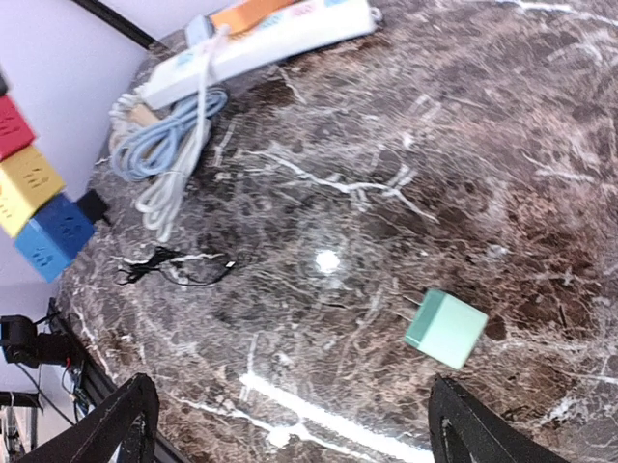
finger-to-yellow cube socket seen at <31, 182> gap	30.3 cm
the small green adapter forward separation from the jaw tips along the tool axis	8.3 cm
the blue cube plug seen at <50, 241> side-to-side offset from the gripper axis	left 23.2 cm
the small green adapter side relative to gripper (left/right)	right
required lateral move for the orange plug seen at <243, 16>	left
